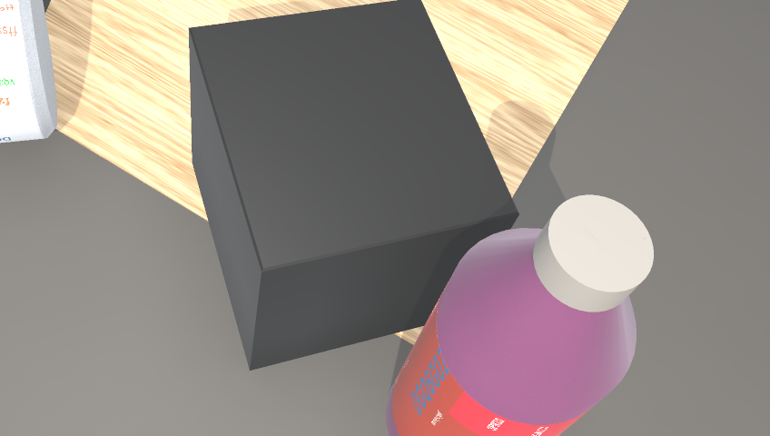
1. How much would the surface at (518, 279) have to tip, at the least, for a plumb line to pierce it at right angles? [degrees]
60
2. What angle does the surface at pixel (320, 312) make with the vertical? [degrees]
0
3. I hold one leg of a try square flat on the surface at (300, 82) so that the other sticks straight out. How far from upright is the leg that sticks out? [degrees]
0
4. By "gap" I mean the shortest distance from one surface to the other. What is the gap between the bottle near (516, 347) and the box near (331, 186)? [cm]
1.2
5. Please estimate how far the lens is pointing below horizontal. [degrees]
58
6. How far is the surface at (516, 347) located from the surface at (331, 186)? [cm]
9.1
